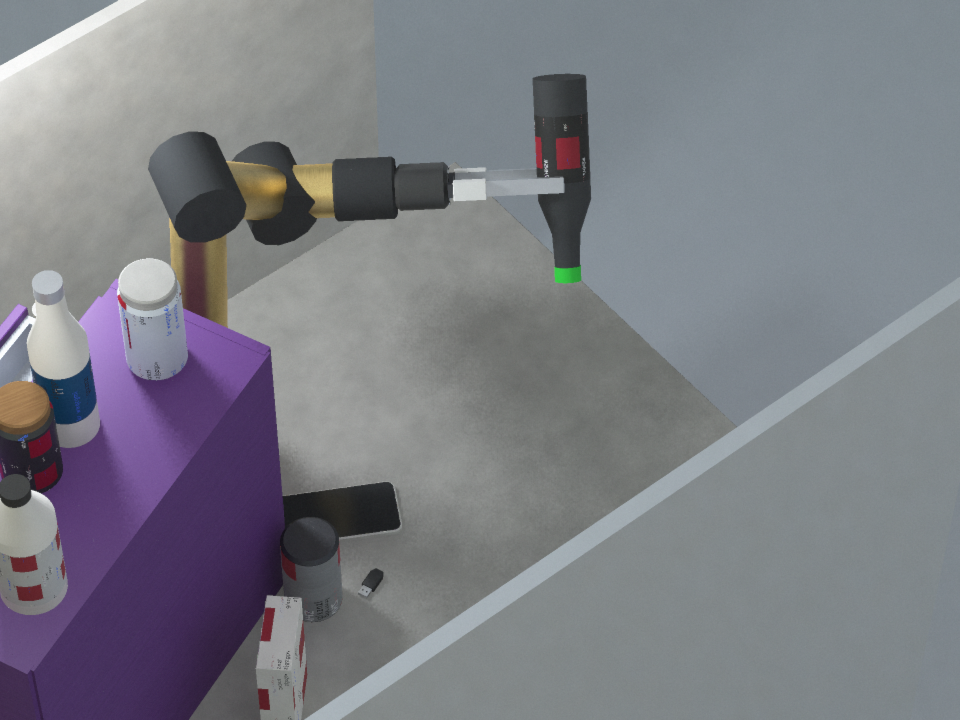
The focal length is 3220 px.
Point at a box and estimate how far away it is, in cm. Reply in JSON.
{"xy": [281, 660], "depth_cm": 343.1}
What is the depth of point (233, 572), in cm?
351.3
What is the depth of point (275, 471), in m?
3.508
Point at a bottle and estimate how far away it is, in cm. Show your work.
Position in the image: (564, 161)
Opposite edges: (559, 74), (568, 282)
Span in the image = √((568 - 559)² + (282 - 74)²) = 208 px
Physical span ≈ 23.7 cm
Depth = focal length × physical span / span in the image = 3220 × 23.7 / 208 = 366.9 cm
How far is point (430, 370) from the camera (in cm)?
386.8
